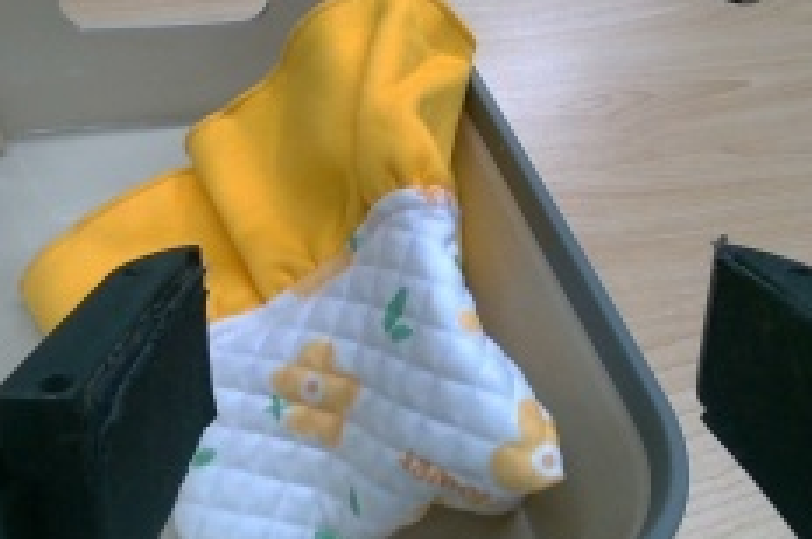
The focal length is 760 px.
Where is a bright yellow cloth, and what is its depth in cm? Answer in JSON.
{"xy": [334, 138], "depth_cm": 23.6}
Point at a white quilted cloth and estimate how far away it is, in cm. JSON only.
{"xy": [379, 418], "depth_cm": 21.0}
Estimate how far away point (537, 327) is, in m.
0.23
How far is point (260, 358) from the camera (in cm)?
23.5
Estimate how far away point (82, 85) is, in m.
0.33
